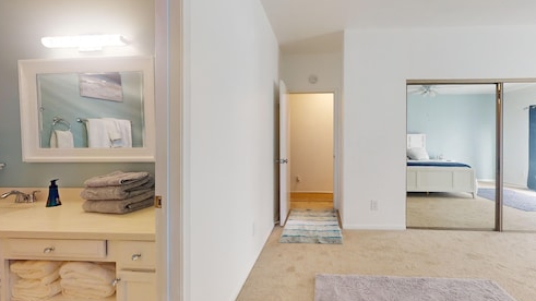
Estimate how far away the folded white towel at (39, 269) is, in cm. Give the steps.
Opposite edges: (10, 269), (59, 269)
Real size: about 23.2 cm
Size in pixels = 59 - 10 = 49 px
Focal length: about 270 px
Depth = focal length * real size / size in pixels = 270 * 23.2 / 49 = 127.8 cm
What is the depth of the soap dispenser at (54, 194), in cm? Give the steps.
Opposite edges: (51, 179), (56, 206)
Real size: about 16.9 cm
Size in pixels = sqrt((56 - 51)^2 + (206 - 179)^2) = 27 px
Depth = focal length * real size / size in pixels = 270 * 16.9 / 27 = 169.0 cm
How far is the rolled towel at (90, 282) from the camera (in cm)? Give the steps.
Opposite edges: (59, 278), (115, 282)
Real size: about 26.7 cm
Size in pixels = sqrt((115 - 59)^2 + (282 - 278)^2) = 56 px
Depth = focal length * real size / size in pixels = 270 * 26.7 / 56 = 128.7 cm
